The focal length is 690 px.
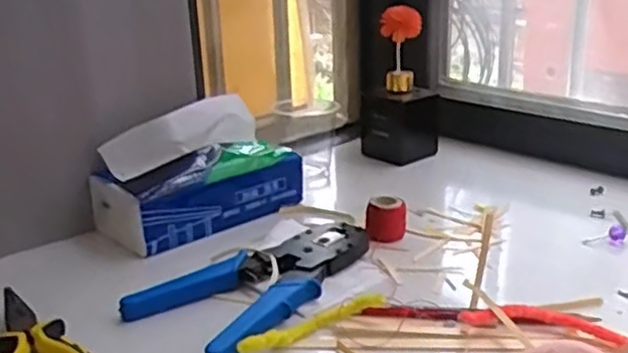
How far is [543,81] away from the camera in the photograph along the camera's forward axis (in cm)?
92.2

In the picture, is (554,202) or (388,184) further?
(388,184)

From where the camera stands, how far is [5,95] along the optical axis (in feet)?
1.82

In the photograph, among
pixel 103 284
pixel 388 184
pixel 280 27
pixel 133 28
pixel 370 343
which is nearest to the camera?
pixel 370 343

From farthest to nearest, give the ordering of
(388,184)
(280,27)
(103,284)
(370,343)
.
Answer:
(280,27)
(388,184)
(103,284)
(370,343)

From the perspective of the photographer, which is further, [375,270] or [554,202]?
[554,202]

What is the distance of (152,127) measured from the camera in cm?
60.4

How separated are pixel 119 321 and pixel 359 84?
56.9 cm

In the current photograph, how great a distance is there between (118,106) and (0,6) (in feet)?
0.39

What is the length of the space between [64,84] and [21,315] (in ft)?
0.65

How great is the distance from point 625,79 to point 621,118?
136 millimetres

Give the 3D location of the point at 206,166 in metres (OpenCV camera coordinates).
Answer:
(-0.095, -0.009, 0.615)

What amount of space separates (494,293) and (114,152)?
1.103 feet

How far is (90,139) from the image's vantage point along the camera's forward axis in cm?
60.0

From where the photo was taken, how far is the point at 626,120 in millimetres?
721

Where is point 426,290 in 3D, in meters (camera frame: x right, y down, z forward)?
(0.085, 0.086, 0.512)

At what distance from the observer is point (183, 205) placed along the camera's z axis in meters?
0.60

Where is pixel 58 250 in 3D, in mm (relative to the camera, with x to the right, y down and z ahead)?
(-219, 64, 601)

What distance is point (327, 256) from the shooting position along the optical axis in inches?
21.11

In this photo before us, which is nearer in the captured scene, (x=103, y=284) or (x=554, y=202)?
(x=103, y=284)

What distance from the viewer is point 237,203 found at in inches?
24.91

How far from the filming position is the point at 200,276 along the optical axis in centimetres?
51.2

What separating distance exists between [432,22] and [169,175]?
16.95 inches
